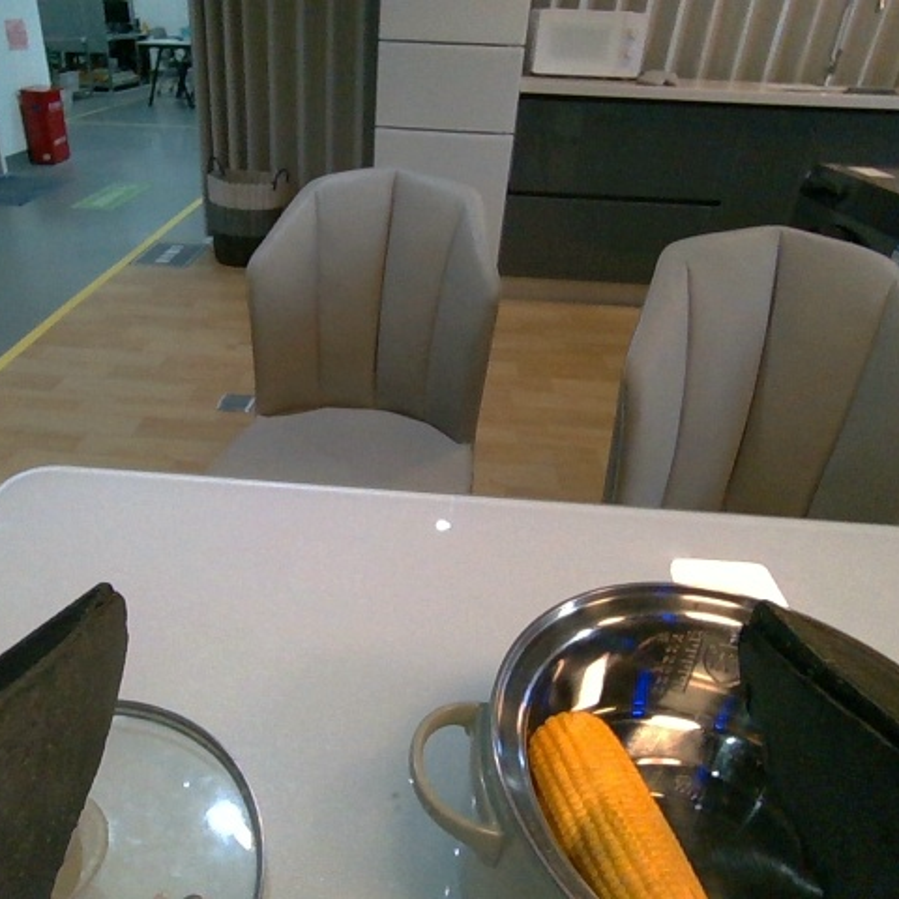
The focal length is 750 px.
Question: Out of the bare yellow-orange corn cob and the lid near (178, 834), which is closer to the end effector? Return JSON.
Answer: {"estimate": "bare yellow-orange corn cob"}

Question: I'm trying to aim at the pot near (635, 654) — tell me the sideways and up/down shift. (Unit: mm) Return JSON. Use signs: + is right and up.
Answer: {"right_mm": 148, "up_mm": -239}

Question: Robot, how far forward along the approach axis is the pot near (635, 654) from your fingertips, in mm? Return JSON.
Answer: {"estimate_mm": 235}

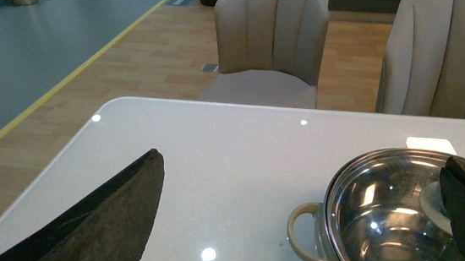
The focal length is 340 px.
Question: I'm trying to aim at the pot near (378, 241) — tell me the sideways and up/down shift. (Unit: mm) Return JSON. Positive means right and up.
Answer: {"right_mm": 128, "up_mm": -302}

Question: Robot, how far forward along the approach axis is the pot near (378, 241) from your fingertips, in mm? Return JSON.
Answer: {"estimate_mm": 195}

